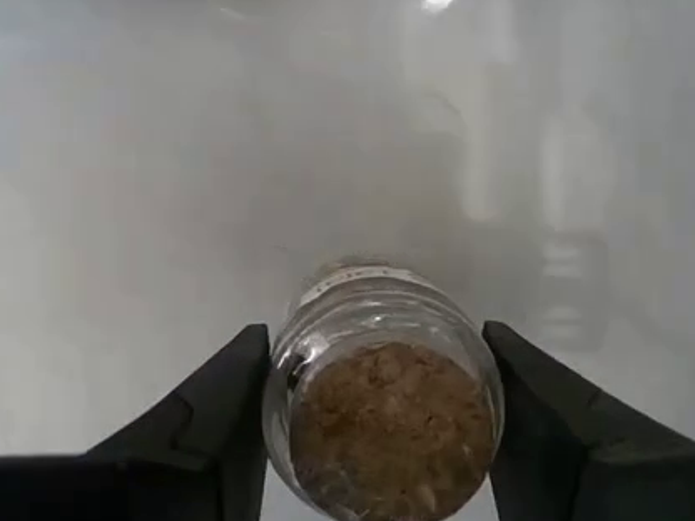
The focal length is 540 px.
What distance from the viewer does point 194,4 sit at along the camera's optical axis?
0.461 ft

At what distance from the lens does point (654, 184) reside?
0.138 m

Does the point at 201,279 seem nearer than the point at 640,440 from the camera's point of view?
No

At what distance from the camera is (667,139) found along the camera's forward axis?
13.6cm

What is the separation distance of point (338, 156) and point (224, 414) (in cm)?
8.9

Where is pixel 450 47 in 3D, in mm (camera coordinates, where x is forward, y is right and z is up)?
(137, 26, 54)

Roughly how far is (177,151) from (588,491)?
0.410 ft

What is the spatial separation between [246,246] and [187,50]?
55 mm

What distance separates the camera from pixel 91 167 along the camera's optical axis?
14.9cm

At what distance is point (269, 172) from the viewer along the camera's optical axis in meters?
0.145

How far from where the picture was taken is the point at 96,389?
6.24 inches

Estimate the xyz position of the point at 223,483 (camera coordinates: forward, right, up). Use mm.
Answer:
(68, -16, -29)

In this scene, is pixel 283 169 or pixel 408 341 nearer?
pixel 408 341

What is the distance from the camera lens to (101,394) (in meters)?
0.158

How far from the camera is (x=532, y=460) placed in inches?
3.00

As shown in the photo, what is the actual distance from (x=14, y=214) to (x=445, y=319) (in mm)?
132

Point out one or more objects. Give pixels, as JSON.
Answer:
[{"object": "small clear-glass jar", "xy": [385, 393]}]

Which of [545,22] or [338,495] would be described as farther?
[545,22]
